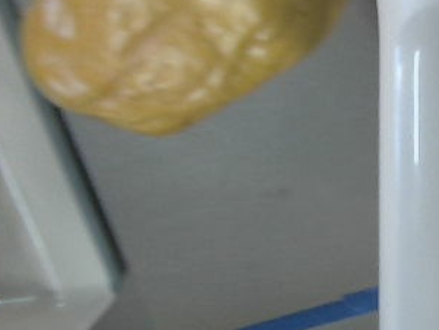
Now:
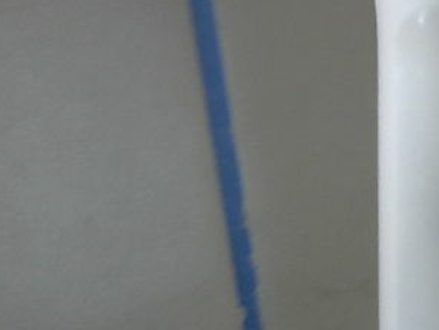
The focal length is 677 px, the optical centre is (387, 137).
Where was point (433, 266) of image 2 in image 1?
moved
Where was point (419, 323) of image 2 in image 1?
moved
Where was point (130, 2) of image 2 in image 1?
out of view
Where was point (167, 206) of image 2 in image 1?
out of view
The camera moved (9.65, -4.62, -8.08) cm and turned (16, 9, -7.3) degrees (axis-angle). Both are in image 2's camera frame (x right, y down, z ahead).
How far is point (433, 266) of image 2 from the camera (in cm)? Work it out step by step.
Same point in image 1: it moved, so can't triangulate
Estimated depth ≈ 14.6 cm
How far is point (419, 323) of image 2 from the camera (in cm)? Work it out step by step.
Same point in image 1: it moved, so can't triangulate
Estimated depth ≈ 14.5 cm
